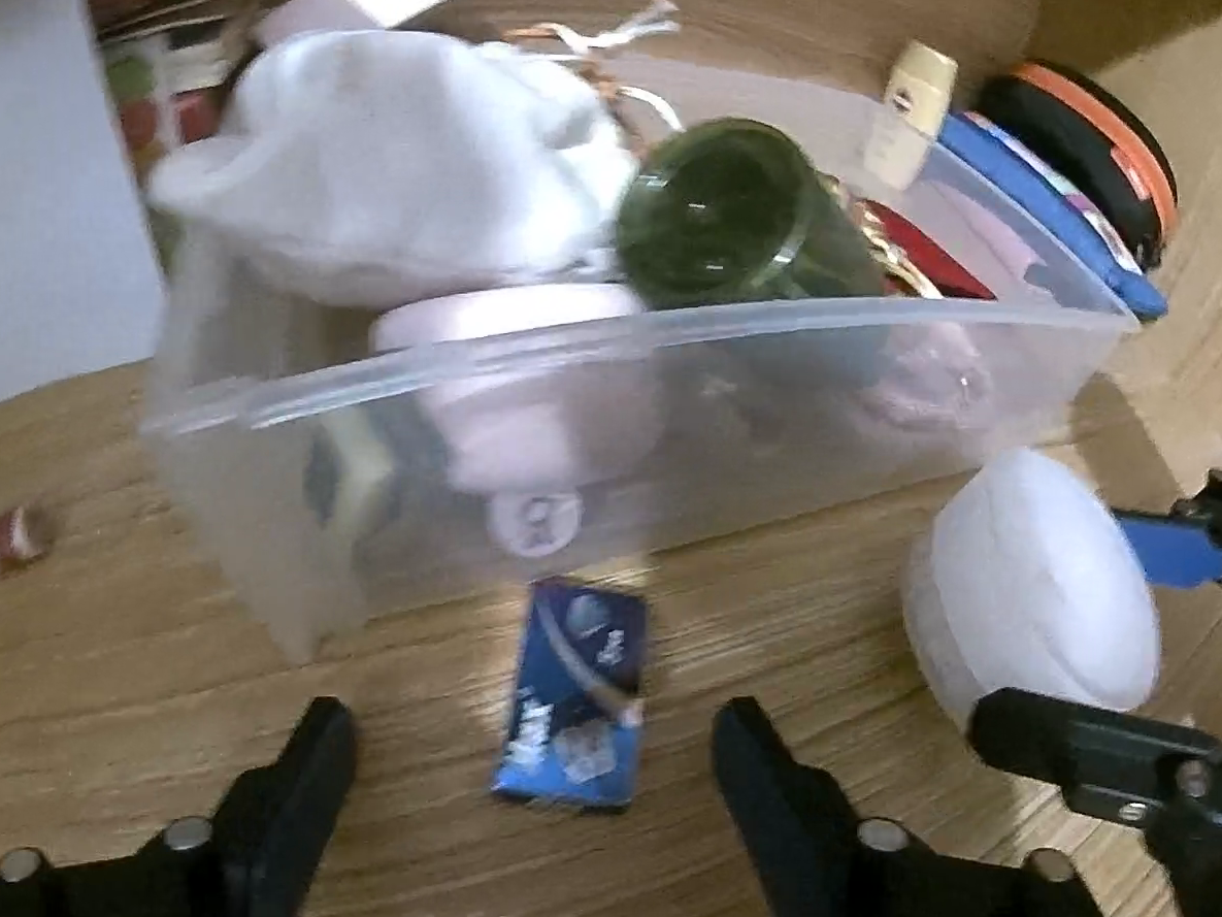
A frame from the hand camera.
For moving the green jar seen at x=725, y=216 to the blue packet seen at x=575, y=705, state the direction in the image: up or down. Down
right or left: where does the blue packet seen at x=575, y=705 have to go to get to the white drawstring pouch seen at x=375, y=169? Left
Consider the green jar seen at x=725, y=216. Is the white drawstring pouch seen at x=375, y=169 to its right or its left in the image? Left
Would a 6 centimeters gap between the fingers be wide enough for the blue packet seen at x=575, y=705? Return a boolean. True
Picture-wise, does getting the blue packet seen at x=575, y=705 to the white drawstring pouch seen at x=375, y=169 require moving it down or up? Up
